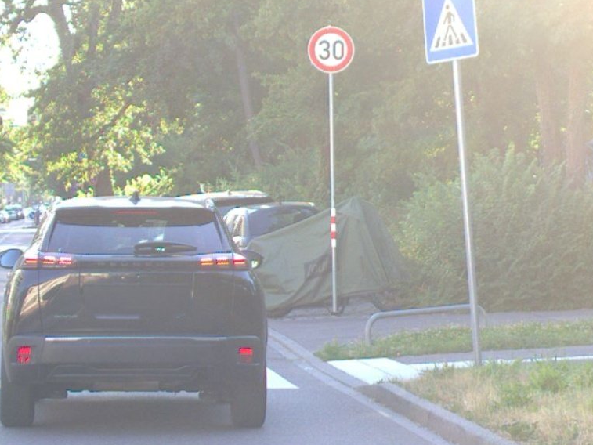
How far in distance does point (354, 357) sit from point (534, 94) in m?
17.0

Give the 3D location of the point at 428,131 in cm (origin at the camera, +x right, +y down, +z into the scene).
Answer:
(218, -149, 4414)

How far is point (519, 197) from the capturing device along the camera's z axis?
34.5 m

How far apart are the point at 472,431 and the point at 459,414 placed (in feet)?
2.41

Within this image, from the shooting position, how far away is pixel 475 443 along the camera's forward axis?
54.0 ft

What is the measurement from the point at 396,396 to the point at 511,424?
3.97 meters

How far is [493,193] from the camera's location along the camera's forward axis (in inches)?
1375

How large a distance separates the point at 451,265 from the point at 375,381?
12.3 m

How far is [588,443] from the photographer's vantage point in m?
14.9

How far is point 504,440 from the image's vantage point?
51.2ft

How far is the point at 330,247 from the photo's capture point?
3531 centimetres

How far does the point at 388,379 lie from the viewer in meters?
22.8

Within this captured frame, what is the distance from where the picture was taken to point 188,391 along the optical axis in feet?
58.4

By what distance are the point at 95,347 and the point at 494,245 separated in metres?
17.8

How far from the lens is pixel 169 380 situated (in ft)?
56.9

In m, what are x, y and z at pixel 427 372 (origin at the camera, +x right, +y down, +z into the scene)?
(1.09, 1.24, 22.44)

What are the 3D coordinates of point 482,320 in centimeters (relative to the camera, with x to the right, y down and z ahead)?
(194, 102, 2788)
